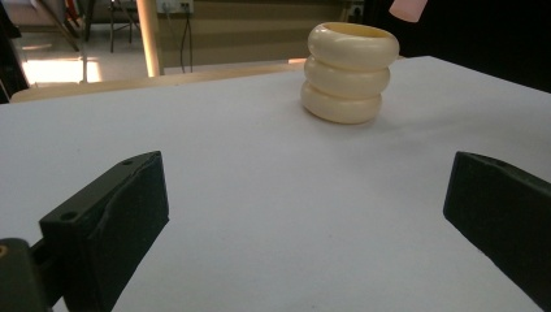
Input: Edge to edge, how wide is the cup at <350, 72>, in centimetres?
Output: 9.8
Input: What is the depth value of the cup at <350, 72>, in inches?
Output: 12.0
